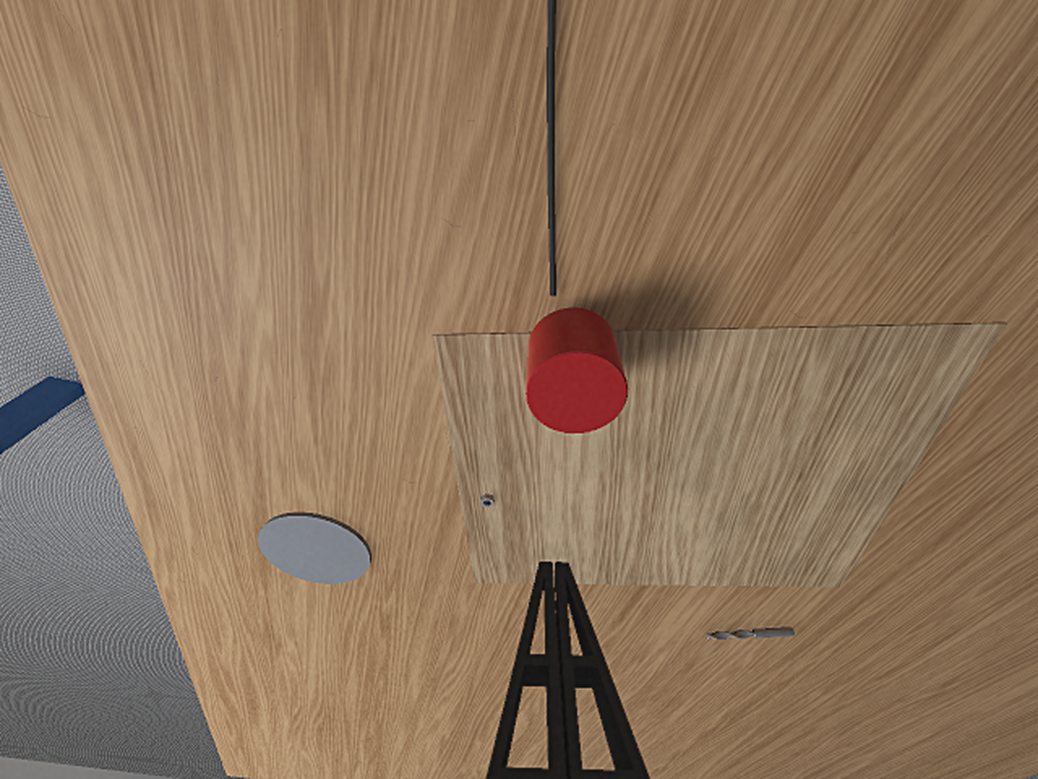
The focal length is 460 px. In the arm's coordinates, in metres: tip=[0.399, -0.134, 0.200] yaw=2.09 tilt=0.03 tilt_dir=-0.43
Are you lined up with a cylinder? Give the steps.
Cylinder: at (574, 372)
Spot straight below the gripper: (546, 293)
Gap right in the picture ≈ 0.015 m
Gap up in the picture ≈ -0.020 m
Picture right, in the arm's axes = (cos(yaw), sin(yaw)) = (cos(2.09), sin(2.09)) = (-0.496, 0.868)
Picture up, in the arm's axes = (-sin(yaw), cos(yaw)) = (-0.868, -0.496)
Move = gap right * picture right + gap up * picture up = 0.015 * (-0.496, 0.868) + (-0.020) * (-0.868, -0.496) = (0.010, 0.023) m
Goal = tip + move = (0.399, -0.134) + (0.010, 0.023) = (0.409, -0.111) m
Distance to move = sqrt(0.010^2 + 0.023^2) = 0.025 m
Lined up (within 0.02 m)? 0.025 >= 0.02, so no
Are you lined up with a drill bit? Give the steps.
Drill bit: at (753, 633)
Spot straight below the gripper: (546, 293)
Gap right in the picture ≈ 0.225 m
Gap up in the picture ≈ -0.351 m
Picture right, in the arm's axes = (cos(yaw), sin(yaw)) = (cos(2.09), sin(2.09)) = (-0.496, 0.868)
Picture up, in the arm's axes = (-sin(yaw), cos(yaw)) = (-0.868, -0.496)
Move = gap right * picture right + gap up * picture up = 0.225 * (-0.496, 0.868) + (-0.351) * (-0.868, -0.496) = (0.193, 0.369) m
Goal = tip + move = (0.399, -0.134) + (0.193, 0.369) = (0.592, 0.235) m
Distance to move = sqrt(0.193^2 + 0.369^2) = 0.416 m
Lined up (within 0.02 m)? 0.416 >= 0.02, so no
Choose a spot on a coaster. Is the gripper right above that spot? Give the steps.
Coaster: at (315, 547)
Spot straight below the gripper: (546, 293)
Gap right in the picture ≈ -0.191 m
Gap up in the picture ≈ -0.246 m
Picture right, in the arm's axes = (cos(yaw), sin(yaw)) = (cos(2.09), sin(2.09)) = (-0.496, 0.868)
Picture up, in the arm's axes = (-sin(yaw), cos(yaw)) = (-0.868, -0.496)
Move = gap right * picture right + gap up * picture up = -0.191 * (-0.496, 0.868) + (-0.246) * (-0.868, -0.496) = (0.308, -0.044) m
Goal = tip + move = (0.399, -0.134) + (0.308, -0.044) = (0.707, -0.178) m
Distance to move = sqrt(0.308^2 + (-0.044)^2) = 0.311 m
Lined up (within 0.02 m)? 0.311 >= 0.02, so no
